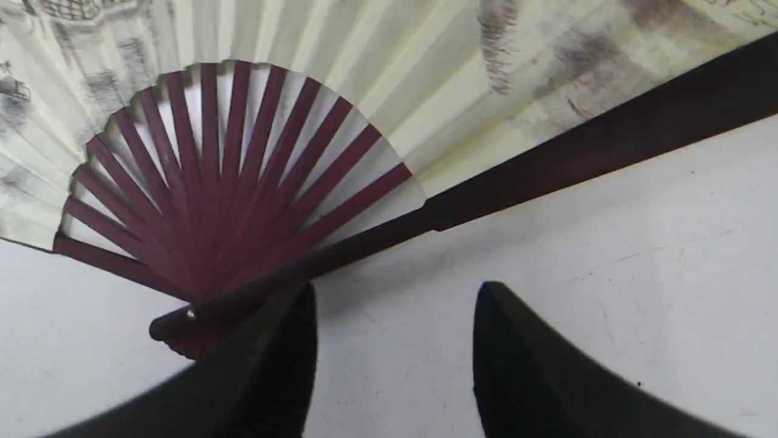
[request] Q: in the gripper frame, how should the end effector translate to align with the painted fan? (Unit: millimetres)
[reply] Left: 71 millimetres, then up: 16 millimetres.
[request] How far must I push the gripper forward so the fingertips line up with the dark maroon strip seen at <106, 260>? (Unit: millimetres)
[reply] 155 millimetres.
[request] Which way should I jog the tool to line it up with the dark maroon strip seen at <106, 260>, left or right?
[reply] Left.
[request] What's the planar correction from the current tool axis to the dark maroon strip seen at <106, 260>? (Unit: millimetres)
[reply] Left: 148 millimetres, then down: 61 millimetres.
